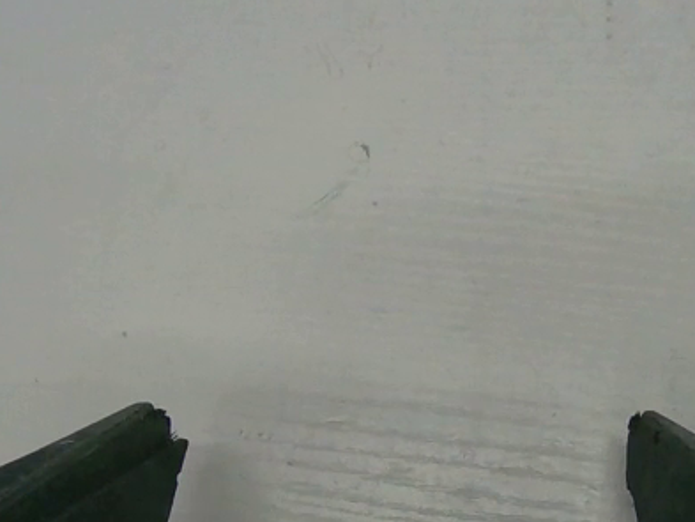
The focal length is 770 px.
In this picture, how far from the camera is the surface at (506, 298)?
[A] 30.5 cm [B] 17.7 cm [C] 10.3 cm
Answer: B
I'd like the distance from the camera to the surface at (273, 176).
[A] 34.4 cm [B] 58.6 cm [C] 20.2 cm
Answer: C
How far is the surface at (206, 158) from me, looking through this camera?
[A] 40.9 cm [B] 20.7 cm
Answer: B
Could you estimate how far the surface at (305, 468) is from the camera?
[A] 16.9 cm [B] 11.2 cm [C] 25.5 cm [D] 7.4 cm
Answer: A
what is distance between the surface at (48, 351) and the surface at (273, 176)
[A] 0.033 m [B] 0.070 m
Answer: B
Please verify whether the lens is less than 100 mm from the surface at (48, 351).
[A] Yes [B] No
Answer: B
